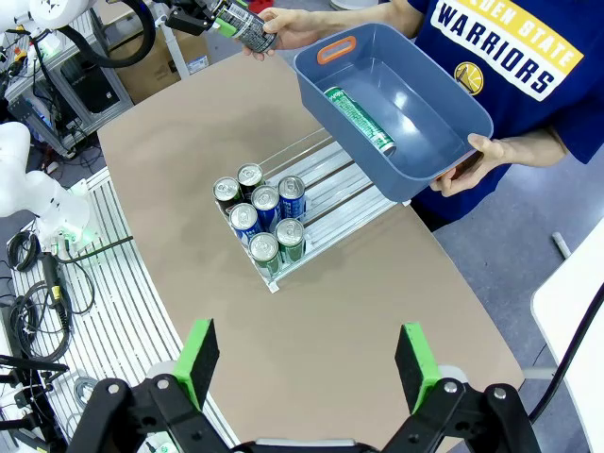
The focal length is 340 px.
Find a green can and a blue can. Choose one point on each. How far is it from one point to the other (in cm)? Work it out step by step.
Green can: pixel (290, 230), depth ≈ 59.8 cm
Blue can: pixel (293, 189), depth ≈ 62.8 cm
Offset in the image plane ≈ 7.8 cm
Depth offset = 62.8 − 59.8 = 3.0 cm
Distance = √(offset in the image plane² + depth offset²) = √(7.8² + 3.0²) = 8.4 cm
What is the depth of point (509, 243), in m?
1.68
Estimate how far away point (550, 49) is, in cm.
36.1
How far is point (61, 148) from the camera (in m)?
1.73
